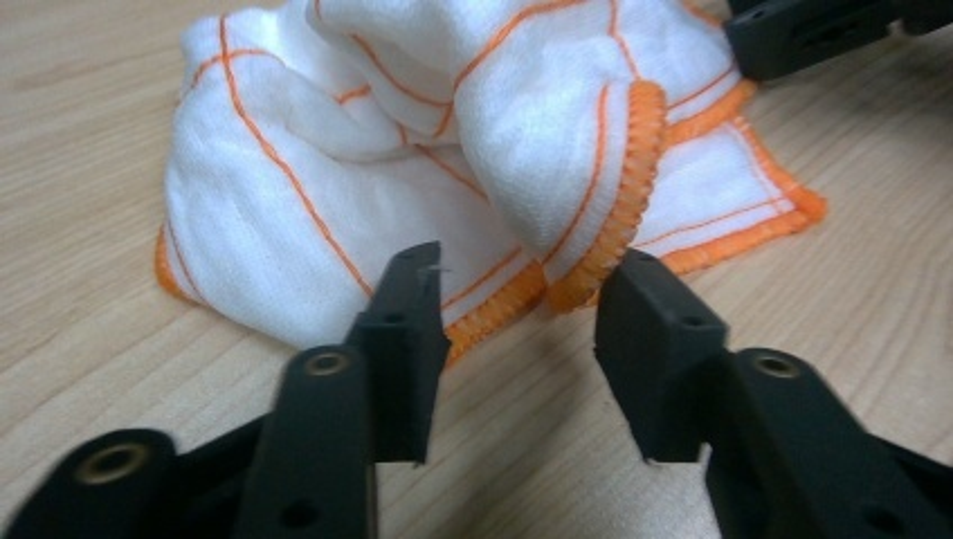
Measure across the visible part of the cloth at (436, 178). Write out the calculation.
Physical size: about 17.2 cm
Endpoints: (167, 178), (792, 178)
Apparent size = 792 - 167 = 625 px
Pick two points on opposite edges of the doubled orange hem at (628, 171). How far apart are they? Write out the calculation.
Physical size: about 4.6 cm
Endpoints: (572, 309), (661, 91)
Apparent size = sqrt((661 - 572)^2 + (309 - 91)^2) = 235 px
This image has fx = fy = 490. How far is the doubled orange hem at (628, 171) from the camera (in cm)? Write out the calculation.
Depth = focal length * physical size / apparent size = 490 * 4.6 / 235 = 9.6 cm
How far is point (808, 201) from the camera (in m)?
0.141
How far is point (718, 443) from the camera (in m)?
0.070
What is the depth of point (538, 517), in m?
0.099
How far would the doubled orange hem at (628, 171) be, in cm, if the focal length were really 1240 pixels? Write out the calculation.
Depth = focal length * physical size / apparent size = 1240 * 4.6 / 235 = 24.3 cm
